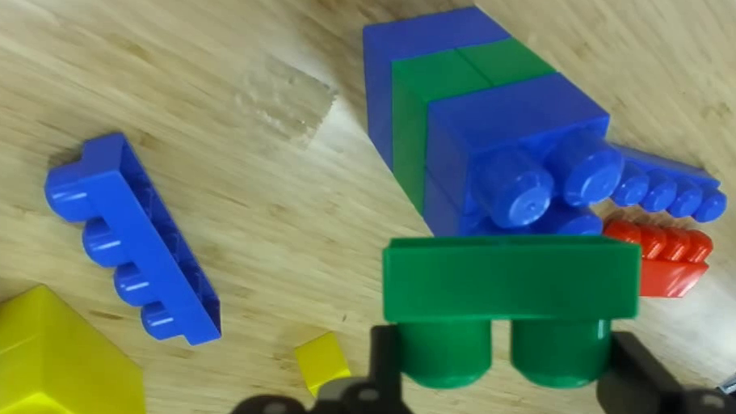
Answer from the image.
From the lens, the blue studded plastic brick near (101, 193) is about 10.3 in away.
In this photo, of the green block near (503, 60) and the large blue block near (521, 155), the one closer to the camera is the large blue block.
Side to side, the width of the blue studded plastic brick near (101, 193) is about 1.6 in.
